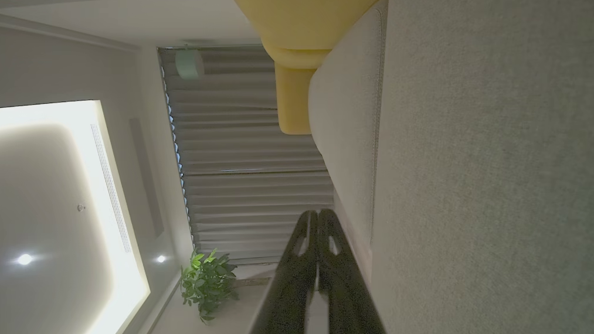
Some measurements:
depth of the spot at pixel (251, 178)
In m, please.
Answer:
3.98m.
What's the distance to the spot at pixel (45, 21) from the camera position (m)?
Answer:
2.12m.
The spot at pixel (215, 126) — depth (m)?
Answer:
3.83m.
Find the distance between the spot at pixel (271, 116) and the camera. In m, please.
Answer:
3.78m.
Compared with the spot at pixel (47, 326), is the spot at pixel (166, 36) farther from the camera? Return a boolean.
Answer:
True
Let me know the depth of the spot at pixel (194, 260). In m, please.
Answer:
3.60m.
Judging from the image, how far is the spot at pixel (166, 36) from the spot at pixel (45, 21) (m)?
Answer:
0.99m.
